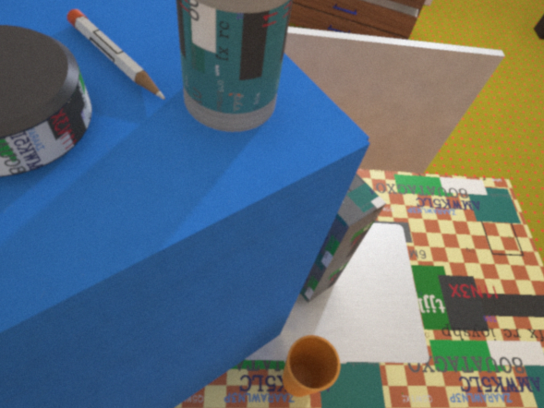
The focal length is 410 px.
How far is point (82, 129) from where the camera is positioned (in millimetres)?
229

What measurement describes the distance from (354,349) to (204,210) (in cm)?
48.1

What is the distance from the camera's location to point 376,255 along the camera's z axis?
712 mm

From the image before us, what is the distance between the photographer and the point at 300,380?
0.58 metres

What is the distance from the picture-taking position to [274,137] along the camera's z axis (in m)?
0.25

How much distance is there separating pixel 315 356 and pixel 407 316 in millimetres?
194

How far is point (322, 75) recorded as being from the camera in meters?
0.95

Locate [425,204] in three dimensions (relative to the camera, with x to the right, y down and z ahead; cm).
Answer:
(29.8, 0.1, 78.8)

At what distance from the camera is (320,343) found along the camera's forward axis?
0.52 m

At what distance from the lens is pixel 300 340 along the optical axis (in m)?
0.51

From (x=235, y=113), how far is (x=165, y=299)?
0.397 ft

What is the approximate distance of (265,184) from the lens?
0.23 meters

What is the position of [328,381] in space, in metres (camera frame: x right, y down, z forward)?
(0.070, 0.220, 0.500)

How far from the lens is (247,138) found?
251 mm

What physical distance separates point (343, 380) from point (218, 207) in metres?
0.47

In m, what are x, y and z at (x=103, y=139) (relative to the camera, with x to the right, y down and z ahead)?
(-0.096, -0.037, 0.237)
